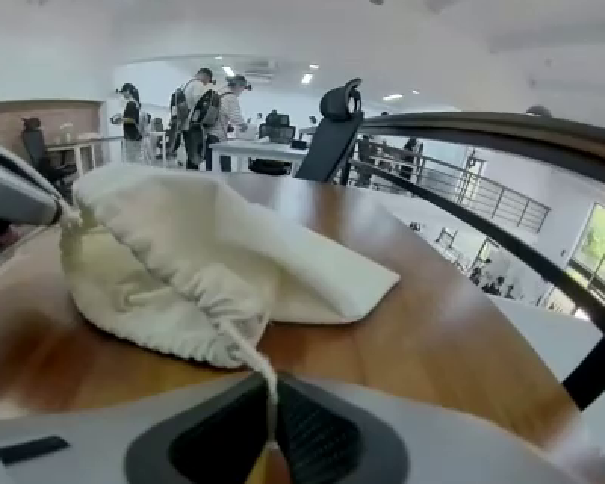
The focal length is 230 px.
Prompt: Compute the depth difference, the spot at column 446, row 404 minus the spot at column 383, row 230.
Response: roughly -30.9 cm

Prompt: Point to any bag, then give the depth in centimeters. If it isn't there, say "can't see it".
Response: column 227, row 253, 14.8 cm

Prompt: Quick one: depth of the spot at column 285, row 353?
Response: roughly 15.3 cm

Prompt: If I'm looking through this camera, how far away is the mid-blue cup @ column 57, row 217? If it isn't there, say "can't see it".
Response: can't see it

